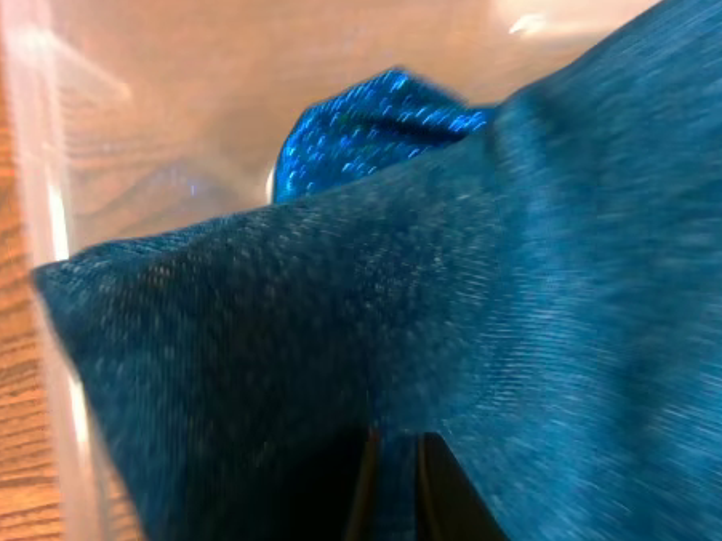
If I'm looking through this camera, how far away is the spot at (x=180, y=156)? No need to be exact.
About 23 cm
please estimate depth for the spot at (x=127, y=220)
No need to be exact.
About 23 cm
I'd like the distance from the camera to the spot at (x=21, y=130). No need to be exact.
About 23 cm
